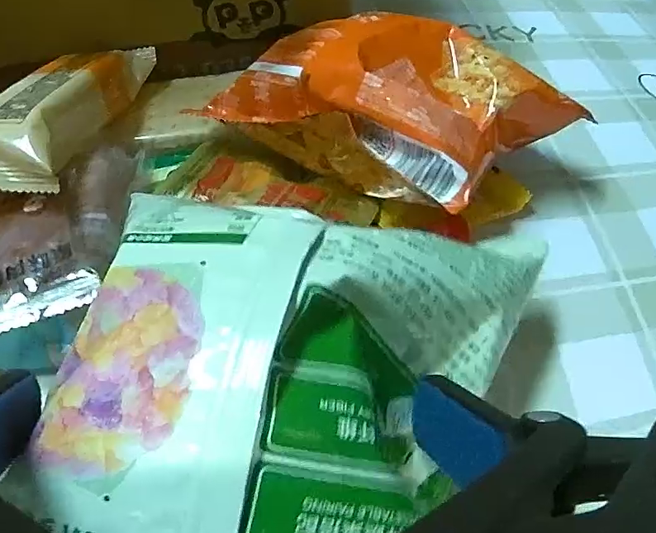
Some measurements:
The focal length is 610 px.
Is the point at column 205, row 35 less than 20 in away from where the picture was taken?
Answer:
Yes.
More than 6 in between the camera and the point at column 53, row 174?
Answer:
Yes.
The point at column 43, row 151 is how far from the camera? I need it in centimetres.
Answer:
19.9 cm.
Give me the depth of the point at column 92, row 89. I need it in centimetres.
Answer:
24.4 cm.
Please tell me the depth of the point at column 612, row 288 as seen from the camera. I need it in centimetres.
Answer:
24.0 cm.
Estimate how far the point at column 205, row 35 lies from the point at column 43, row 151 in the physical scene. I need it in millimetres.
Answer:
126 mm.
